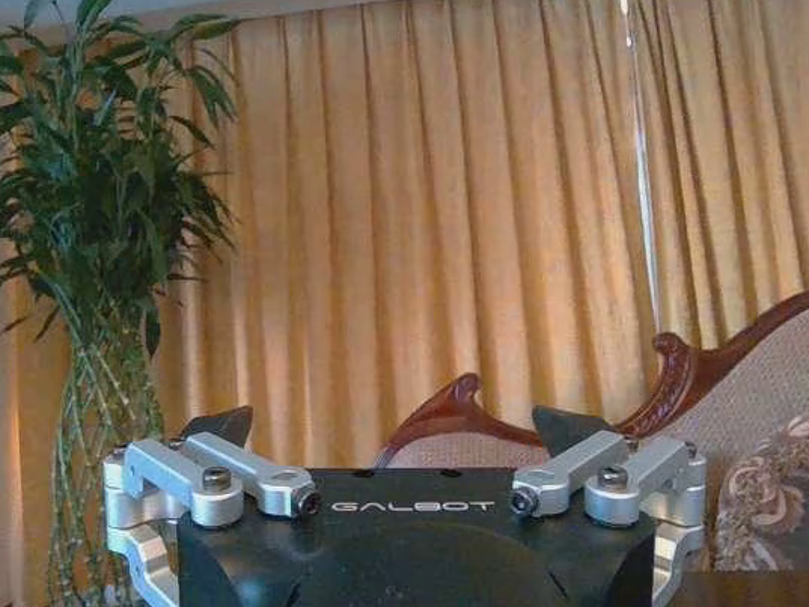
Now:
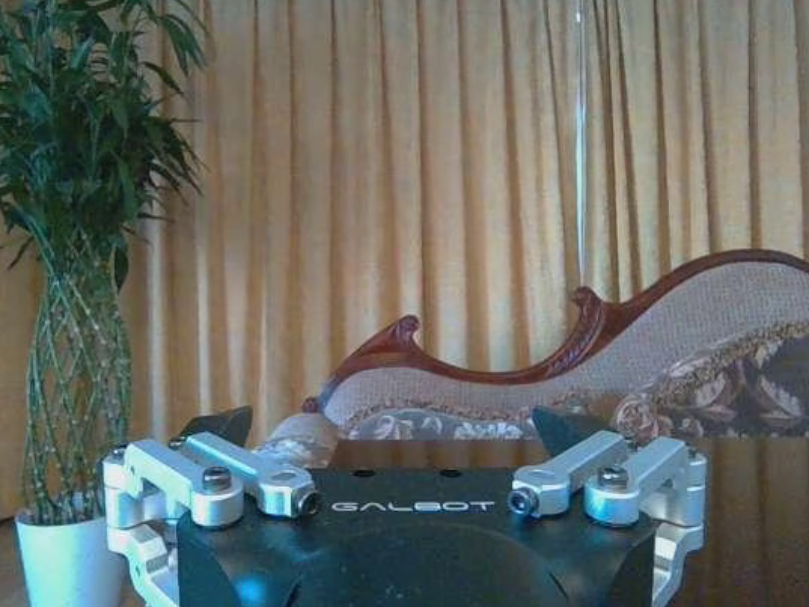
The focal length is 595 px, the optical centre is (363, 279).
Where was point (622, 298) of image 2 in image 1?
[708, 345]
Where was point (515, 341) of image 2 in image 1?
[586, 394]
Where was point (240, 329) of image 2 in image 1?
[282, 392]
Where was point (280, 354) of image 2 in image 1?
[326, 419]
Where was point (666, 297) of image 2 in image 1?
[768, 340]
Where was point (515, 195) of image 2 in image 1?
[574, 233]
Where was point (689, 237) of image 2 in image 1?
[777, 270]
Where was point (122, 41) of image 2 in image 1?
[148, 96]
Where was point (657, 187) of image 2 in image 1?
[733, 215]
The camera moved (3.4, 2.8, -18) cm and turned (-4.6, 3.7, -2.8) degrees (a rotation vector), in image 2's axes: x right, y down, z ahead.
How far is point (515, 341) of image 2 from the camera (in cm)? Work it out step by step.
Match in image 1: (586, 394)
Lens distortion: small
Without the rotation = (586, 394) rotated by (4.6, -3.7, 2.8) degrees = (536, 353)
Disparity in x = 536 − 515 = 21 px
Pixels from centre = 536 − 363 = 173 px
Depth = (focal length × move right − pixels from centre × move ahead) / disparity = (595 × 3.4 − 173 × (-18)) / 21 = (2023 − (-3114)) / 21 = 5137 / 21 = 244.6 cm
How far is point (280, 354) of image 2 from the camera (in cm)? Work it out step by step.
Match in image 1: (326, 419)
Lens distortion: small
Without the rotation = (326, 419) rotated by (4.6, -3.7, 2.8) degrees = (282, 367)
Disparity in y = 367 − 354 = 13 px
Pixels from centre = 367 − 279 = 88 px
Depth = (focal length × move down − pixels from centre × move ahead) / disparity = (595 × 2.8 − 88 × (-18)) / 13 = (1666 − (-1584)) / 13 = 3250 / 13 = 250.0 cm
